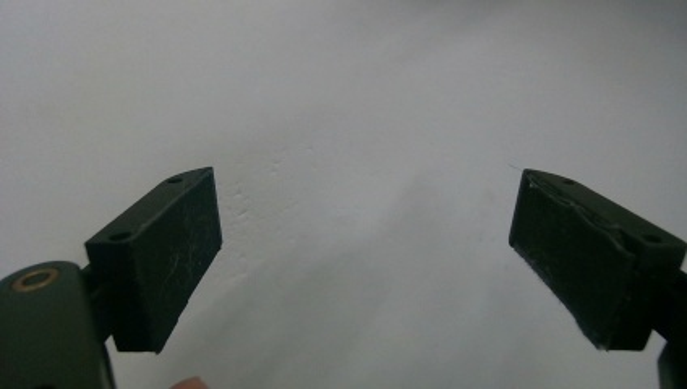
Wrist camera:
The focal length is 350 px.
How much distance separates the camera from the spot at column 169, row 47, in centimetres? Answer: 17.8 cm
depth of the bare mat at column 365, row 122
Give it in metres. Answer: 0.167 m
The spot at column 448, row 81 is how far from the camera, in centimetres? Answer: 18.4 cm
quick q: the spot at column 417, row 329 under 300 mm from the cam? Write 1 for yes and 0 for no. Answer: 1
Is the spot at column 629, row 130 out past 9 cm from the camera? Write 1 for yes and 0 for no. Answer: 1
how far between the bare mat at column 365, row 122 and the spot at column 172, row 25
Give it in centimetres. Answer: 11.8 cm
